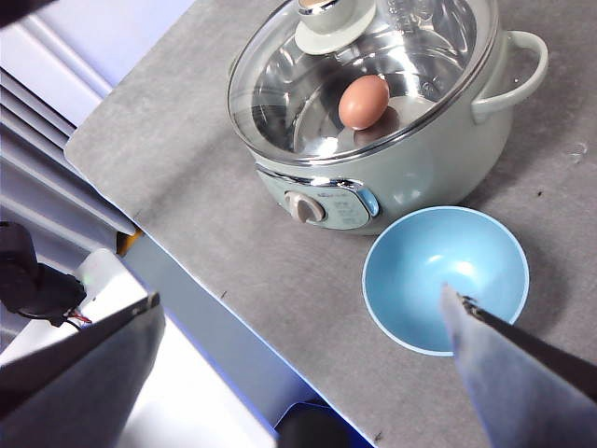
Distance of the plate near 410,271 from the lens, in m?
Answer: About 0.373 m.
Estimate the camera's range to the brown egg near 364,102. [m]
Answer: About 0.393 m.
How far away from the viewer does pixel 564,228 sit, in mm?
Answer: About 352 mm.
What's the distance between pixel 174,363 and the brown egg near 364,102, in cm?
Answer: About 33.2 cm.
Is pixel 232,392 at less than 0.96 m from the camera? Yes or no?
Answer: Yes.
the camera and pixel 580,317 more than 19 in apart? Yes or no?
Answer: No.
